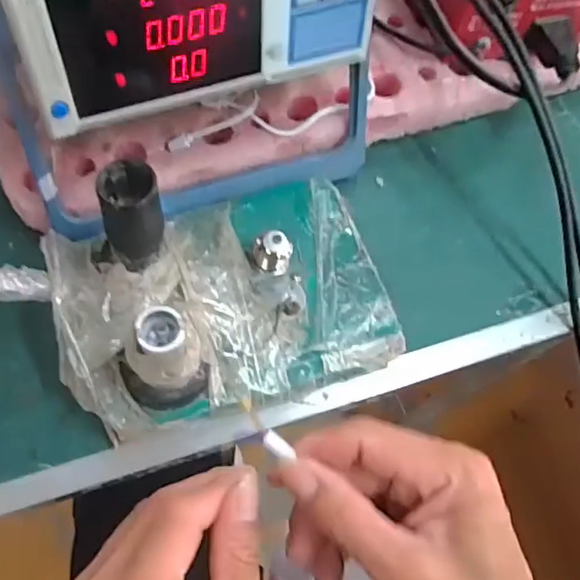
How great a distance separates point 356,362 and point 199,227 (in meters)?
0.15

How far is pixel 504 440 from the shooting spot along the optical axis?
1017 mm

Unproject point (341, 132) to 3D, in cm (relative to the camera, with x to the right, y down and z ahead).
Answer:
(3.5, -11.8, 46.5)

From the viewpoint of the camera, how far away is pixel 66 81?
31.7cm

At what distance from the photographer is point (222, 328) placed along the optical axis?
374 mm

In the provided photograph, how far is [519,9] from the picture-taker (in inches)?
18.79

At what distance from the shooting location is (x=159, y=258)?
0.38m

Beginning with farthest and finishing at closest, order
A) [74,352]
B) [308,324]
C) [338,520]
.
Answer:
1. [308,324]
2. [74,352]
3. [338,520]

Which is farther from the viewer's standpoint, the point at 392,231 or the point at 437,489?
the point at 392,231

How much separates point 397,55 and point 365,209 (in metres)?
0.13

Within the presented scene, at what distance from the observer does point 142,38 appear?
0.32 metres

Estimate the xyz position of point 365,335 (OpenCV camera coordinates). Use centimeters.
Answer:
(4.9, 3.4, 40.1)

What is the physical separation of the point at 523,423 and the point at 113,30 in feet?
3.04

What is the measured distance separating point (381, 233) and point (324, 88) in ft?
0.40

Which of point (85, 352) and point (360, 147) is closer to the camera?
point (85, 352)

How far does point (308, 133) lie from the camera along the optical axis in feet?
1.51

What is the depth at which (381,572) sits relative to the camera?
22.1cm

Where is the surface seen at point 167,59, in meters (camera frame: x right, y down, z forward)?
(-0.075, -0.133, 0.338)

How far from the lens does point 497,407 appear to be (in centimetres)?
101.9

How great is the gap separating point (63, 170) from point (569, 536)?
950mm

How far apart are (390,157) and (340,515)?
341 mm

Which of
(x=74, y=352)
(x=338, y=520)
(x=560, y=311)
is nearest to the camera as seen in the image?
(x=338, y=520)
